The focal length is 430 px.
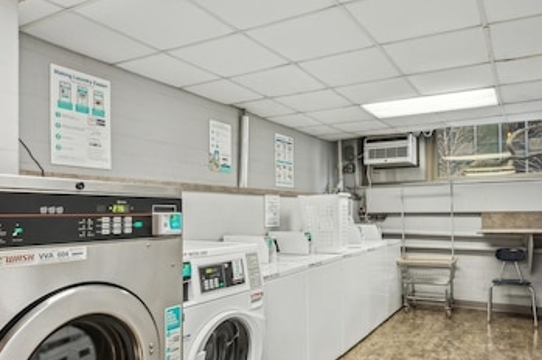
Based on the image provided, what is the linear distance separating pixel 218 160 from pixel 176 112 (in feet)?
1.97

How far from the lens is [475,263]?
5.27 m

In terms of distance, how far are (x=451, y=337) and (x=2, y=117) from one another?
13.7 feet

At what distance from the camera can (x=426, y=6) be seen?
2.21 meters

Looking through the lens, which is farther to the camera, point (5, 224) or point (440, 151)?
point (440, 151)

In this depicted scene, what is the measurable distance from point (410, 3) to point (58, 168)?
219cm

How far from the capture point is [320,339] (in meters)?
3.24

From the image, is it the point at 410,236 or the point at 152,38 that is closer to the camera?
the point at 152,38

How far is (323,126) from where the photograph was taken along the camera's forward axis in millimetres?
5073

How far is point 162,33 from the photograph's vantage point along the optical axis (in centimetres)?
254

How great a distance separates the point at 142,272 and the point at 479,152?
5.14 meters

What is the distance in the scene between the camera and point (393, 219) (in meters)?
5.89

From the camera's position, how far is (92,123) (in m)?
2.87

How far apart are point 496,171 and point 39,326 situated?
5467mm

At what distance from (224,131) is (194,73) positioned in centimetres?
89

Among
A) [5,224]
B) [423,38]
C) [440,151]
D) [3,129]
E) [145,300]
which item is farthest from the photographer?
[440,151]

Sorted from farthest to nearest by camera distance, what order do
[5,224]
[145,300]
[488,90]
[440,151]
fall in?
[440,151], [488,90], [145,300], [5,224]

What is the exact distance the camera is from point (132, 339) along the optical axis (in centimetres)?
129

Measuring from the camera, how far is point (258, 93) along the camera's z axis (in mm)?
3729

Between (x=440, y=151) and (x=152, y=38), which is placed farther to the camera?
(x=440, y=151)

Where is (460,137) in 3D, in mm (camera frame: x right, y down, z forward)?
(2494, -545, 5501)

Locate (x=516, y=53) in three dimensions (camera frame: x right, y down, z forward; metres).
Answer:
(1.62, -0.82, 2.78)

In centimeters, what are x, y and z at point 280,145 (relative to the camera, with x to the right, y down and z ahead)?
(12, -38, 491)
